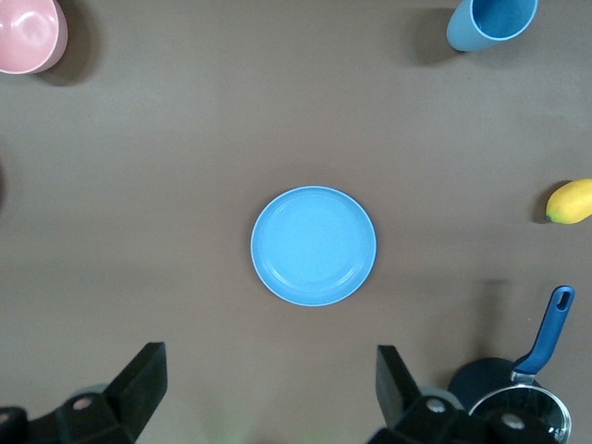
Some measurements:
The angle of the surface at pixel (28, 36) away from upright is 87 degrees.
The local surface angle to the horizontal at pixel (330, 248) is 1 degree.
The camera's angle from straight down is 12 degrees.
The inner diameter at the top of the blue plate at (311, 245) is 7.2 inches.
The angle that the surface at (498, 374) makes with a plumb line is 3 degrees.
